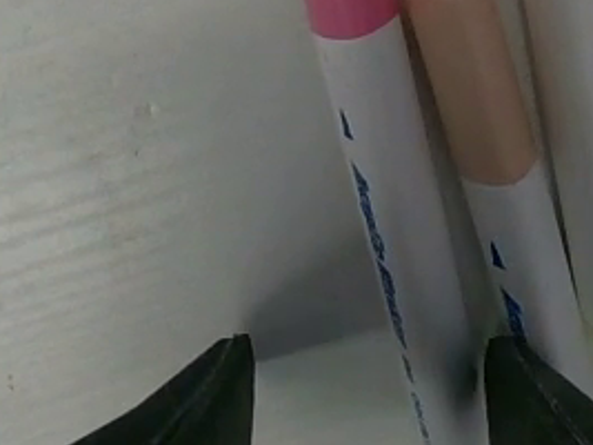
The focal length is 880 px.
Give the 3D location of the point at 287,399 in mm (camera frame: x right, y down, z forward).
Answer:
(-1, 32, 161)

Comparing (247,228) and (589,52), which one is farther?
(247,228)

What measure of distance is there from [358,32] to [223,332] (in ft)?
0.20

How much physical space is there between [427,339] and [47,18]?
3.04 inches

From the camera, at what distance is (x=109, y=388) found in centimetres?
16.2

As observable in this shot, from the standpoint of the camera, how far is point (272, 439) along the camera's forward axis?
0.543ft

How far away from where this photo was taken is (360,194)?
13.4 cm

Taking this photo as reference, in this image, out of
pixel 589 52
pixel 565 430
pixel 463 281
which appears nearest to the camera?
pixel 565 430

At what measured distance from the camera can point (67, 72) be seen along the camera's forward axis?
135mm

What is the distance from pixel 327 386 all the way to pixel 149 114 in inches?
2.29

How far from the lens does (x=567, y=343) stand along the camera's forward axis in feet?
0.48

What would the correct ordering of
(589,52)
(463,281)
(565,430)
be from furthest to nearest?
(463,281)
(589,52)
(565,430)

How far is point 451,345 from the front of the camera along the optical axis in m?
0.14

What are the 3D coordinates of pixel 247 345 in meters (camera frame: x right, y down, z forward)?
(-0.008, 0.020, 0.142)

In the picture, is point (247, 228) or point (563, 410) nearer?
point (563, 410)

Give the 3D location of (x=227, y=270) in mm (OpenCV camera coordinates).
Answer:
(-11, 8, 149)

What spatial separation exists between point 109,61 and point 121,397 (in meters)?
0.06

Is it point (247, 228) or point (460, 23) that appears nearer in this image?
point (460, 23)

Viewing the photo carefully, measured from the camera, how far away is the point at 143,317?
0.15m

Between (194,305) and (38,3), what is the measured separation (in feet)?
0.18

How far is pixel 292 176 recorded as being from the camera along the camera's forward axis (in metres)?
0.14

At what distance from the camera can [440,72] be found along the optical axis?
0.13m

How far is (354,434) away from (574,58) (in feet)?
0.27
